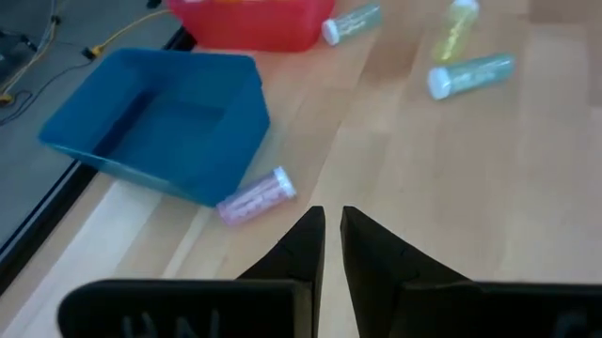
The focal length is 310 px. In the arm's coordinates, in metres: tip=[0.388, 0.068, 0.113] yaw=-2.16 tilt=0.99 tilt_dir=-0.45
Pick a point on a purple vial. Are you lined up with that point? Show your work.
Purple vial: pixel (256, 196)
Going straight down, the gripper lands at: (355, 301)
Error right in the image ≈ -0.069 m
Error up in the image ≈ 0.076 m
Image right, in the arm's axes = (cos(yaw), sin(yaw)) = (cos(-2.16), sin(-2.16)) = (-0.556, -0.831)
Image up, in the arm's axes = (-sin(yaw), cos(yaw)) = (0.831, -0.556)
Move = error right · image right + error up · image up = -0.069 · (-0.556, -0.831) + 0.076 · (0.831, -0.556) = (0.102, 0.015) m
New position = tip + move = (0.388, 0.068) + (0.102, 0.015) = (0.490, 0.083) m
Length of the move = √(0.102² + 0.015²) = 0.103 m
Lined up (within 0.02 m)? 0.103 ≥ 0.02, so no
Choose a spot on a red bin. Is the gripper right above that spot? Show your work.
Red bin: pixel (246, 25)
Going straight down, the gripper lands at: (355, 301)
Error right in the image ≈ -0.090 m
Error up in the image ≈ 0.285 m
Image right, in the arm's axes = (cos(yaw), sin(yaw)) = (cos(-2.16), sin(-2.16)) = (-0.556, -0.831)
Image up, in the arm's axes = (-sin(yaw), cos(yaw)) = (0.831, -0.556)
Move = error right · image right + error up · image up = -0.090 · (-0.556, -0.831) + 0.285 · (0.831, -0.556) = (0.287, -0.084) m
New position = tip + move = (0.388, 0.068) + (0.287, -0.084) = (0.675, -0.016) m
Length of the move = √(0.287² + (-0.084)²) = 0.299 m
Lined up (within 0.02 m)? 0.299 ≥ 0.02, so no
